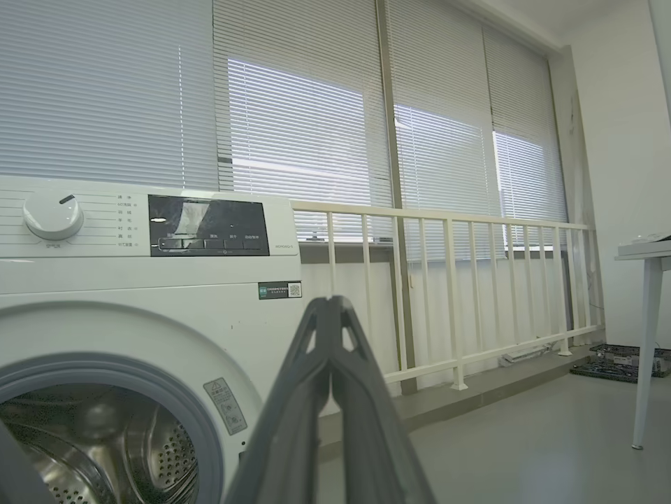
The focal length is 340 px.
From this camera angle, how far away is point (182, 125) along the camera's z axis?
4.379 feet

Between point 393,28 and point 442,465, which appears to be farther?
point 393,28

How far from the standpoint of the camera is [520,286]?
2060 millimetres

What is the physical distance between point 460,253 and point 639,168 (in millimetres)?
1748

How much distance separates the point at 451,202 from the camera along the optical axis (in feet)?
6.777

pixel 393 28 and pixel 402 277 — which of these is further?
pixel 393 28

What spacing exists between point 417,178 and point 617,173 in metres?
1.753

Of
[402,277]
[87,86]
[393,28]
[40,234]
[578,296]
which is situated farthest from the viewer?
[578,296]

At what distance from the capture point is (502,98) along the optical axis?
2483 mm

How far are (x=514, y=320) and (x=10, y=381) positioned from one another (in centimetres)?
217.4

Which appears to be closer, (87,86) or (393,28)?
(87,86)

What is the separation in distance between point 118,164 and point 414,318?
1.390 m

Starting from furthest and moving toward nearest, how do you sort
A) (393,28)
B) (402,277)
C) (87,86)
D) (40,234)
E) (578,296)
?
(578,296) → (393,28) → (402,277) → (87,86) → (40,234)

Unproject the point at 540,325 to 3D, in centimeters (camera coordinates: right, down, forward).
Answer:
(126.7, 46.0, 212.0)

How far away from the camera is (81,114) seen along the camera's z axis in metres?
1.176

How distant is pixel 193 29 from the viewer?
1401mm

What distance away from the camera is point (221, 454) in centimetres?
44.1

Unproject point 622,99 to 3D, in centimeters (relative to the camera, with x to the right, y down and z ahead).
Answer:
(217.3, -115.7, 249.5)

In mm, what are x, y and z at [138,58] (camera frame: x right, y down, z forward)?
(-751, -737, 1284)

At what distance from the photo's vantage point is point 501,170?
2.365 metres

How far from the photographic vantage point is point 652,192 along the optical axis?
231.9 centimetres

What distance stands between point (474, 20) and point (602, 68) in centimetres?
114.7

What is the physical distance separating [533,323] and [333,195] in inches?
57.77
